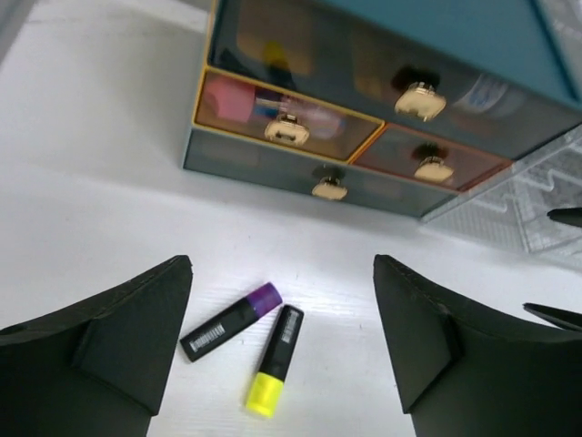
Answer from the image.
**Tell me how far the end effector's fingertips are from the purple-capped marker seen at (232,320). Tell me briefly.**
0.210 m, roughly.

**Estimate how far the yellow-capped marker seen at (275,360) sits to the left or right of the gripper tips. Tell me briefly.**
Roughly 0.011 m to the left.

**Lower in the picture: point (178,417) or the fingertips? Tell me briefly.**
In the picture, point (178,417) appears lower than the fingertips.

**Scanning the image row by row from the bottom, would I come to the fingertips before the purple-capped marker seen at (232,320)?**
No.

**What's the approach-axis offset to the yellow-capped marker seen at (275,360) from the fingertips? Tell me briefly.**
It's 0.030 m.

